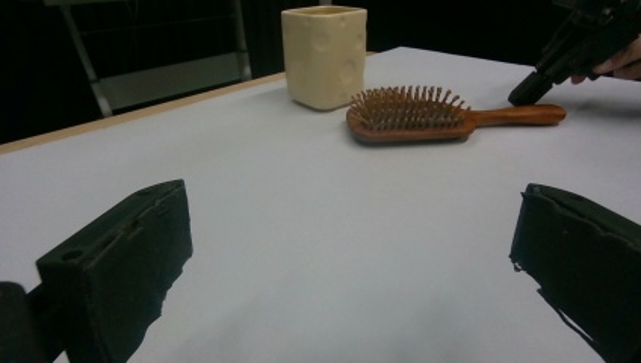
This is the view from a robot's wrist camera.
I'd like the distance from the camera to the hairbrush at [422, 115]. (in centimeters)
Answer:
Estimated at 32.5 cm.
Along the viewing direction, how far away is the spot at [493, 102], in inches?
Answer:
16.7 in.
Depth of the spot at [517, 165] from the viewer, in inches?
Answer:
About 11.6 in.
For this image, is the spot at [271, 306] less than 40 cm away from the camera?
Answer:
Yes.
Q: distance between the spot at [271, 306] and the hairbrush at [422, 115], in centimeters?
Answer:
Approximately 23.6 cm.
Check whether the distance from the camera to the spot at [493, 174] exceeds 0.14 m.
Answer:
Yes.
